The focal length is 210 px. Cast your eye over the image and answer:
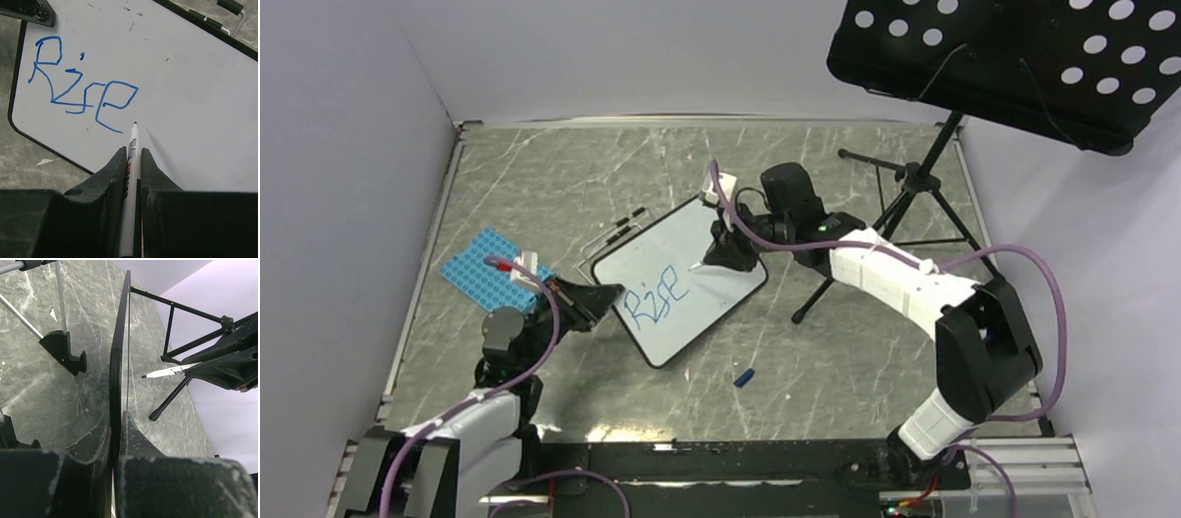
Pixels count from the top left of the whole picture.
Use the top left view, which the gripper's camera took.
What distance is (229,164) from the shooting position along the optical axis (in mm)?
215

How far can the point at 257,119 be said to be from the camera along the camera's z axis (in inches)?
7.39

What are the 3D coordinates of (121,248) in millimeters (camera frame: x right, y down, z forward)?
(-3, 42, 75)

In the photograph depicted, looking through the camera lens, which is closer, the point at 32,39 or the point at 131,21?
the point at 131,21

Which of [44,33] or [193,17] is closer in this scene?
[193,17]

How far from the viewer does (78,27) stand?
0.658 feet

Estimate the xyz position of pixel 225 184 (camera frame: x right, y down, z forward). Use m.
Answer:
(0.106, 0.061, 0.225)

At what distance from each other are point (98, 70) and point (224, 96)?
12.3 centimetres

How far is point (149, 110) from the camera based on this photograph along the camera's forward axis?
0.215 meters

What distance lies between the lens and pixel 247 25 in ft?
1.016

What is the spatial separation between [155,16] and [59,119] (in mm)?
152

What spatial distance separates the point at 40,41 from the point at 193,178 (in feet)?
0.710

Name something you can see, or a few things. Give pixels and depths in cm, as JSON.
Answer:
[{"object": "marker", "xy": [132, 146], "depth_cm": 15.6}]

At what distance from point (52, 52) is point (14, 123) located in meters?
0.113

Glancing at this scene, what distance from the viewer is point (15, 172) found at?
1.043 feet

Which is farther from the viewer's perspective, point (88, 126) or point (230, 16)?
point (230, 16)

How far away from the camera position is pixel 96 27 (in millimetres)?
196

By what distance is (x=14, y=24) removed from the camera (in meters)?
0.362
